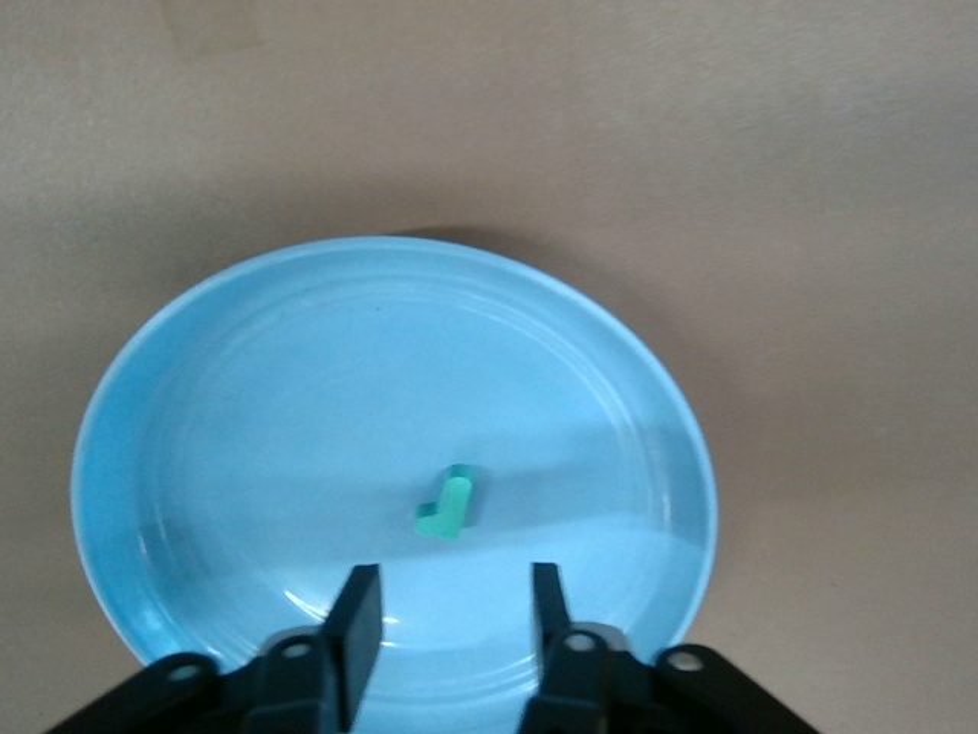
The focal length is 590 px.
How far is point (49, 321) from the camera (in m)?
0.18
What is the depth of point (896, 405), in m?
0.20
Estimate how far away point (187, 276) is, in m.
0.18
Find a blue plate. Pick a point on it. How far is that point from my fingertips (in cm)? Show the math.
Where the fingertips would meet: at (456, 597), depth ≈ 16.4 cm
Blue plate: at (269, 435), depth ≈ 19.1 cm
Forward = object depth − fingertip depth = 19.1 − 16.4 = 2.7 cm
Right of the fingertips ≈ -6.2 cm
Down from the fingertips ≈ -4.2 cm
Straight-line distance = √(forward² + right² + down²) = √(2.7² + (-6.2)² + (-4.2)²) = 8.0 cm
